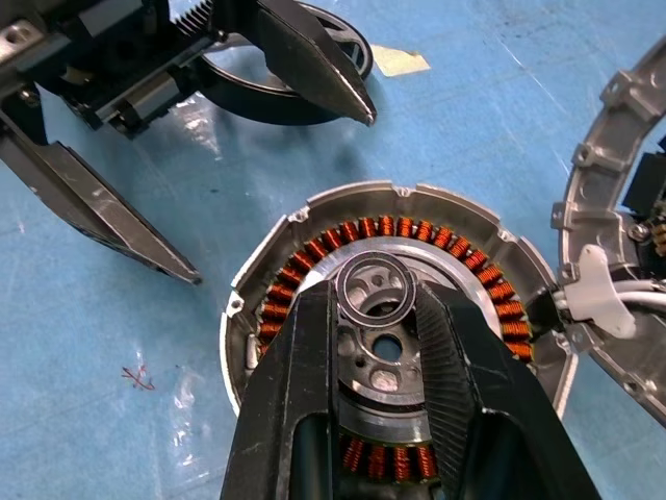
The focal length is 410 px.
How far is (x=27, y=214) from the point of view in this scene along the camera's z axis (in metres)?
0.172

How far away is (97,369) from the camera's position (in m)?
0.143

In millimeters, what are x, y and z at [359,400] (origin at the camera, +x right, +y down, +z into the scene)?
(8, 38, 106)

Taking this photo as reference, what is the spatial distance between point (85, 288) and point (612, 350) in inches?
6.75

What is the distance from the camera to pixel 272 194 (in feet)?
0.576

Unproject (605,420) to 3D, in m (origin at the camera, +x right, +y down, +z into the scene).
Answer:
(0.089, 0.054, 0.132)

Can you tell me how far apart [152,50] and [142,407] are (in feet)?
0.386

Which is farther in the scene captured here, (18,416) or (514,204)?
(514,204)

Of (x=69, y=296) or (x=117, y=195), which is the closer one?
(x=117, y=195)

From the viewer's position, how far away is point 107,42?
120 mm

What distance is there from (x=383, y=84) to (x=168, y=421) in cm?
17.6

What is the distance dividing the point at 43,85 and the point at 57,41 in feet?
0.049

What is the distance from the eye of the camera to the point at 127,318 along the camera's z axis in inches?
5.95

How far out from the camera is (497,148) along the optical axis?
18.5 centimetres

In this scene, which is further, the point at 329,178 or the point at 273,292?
the point at 329,178

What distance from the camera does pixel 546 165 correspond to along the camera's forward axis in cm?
18.0

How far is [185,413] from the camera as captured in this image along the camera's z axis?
0.137 m

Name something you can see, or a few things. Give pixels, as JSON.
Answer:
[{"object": "small silver ring", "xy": [380, 293]}]
